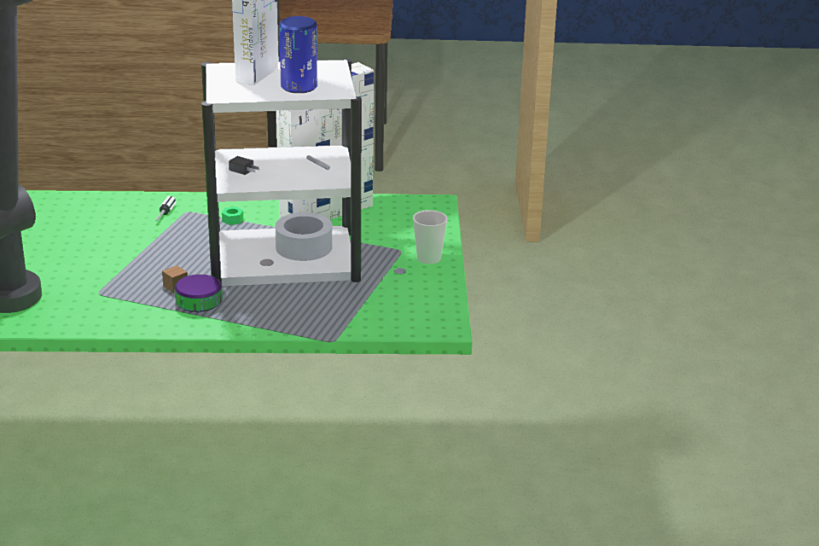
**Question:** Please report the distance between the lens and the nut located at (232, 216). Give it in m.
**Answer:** 2.86 m

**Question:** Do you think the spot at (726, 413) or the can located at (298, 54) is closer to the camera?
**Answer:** the can located at (298, 54)

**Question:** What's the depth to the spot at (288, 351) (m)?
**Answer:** 2.51 m

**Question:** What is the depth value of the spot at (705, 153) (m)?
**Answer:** 4.79 m

